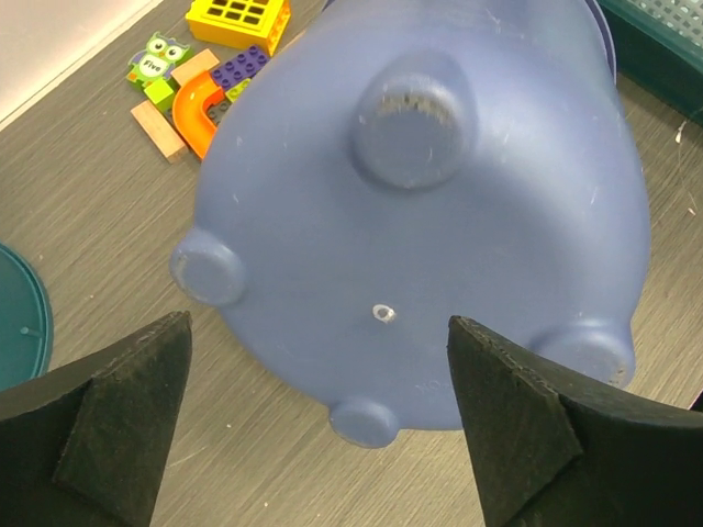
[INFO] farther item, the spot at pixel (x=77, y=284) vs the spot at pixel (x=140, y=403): spot at pixel (x=77, y=284)
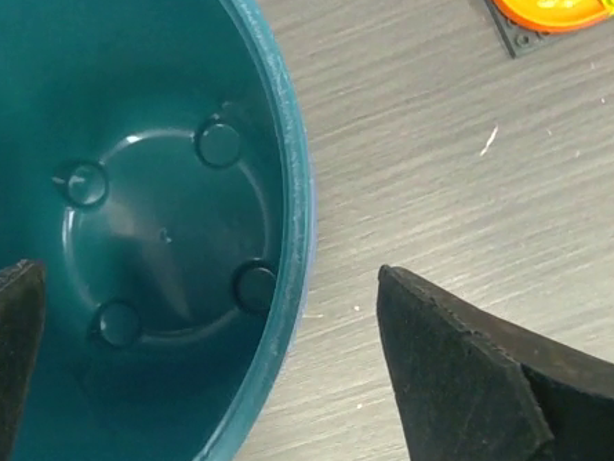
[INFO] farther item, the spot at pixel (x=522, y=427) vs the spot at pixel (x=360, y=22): spot at pixel (x=360, y=22)
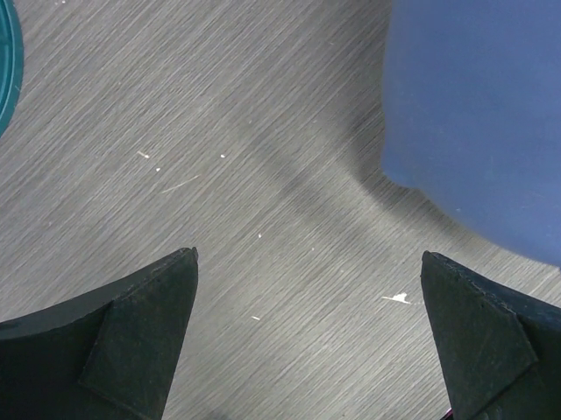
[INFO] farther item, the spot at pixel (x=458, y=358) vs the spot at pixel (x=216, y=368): spot at pixel (x=216, y=368)
